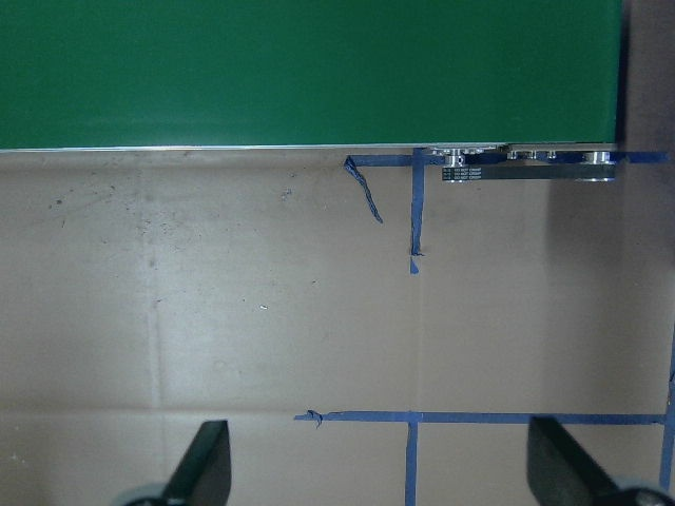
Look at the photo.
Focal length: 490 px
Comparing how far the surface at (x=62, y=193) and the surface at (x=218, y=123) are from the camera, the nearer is the surface at (x=218, y=123).
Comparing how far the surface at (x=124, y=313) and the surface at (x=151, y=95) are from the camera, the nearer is the surface at (x=151, y=95).
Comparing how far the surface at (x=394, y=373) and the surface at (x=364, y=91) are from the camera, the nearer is the surface at (x=364, y=91).
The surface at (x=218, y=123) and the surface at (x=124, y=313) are 21.3 cm apart.
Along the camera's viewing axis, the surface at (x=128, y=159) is 43.8 cm out.
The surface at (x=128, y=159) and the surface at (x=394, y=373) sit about 31.2 cm from each other.
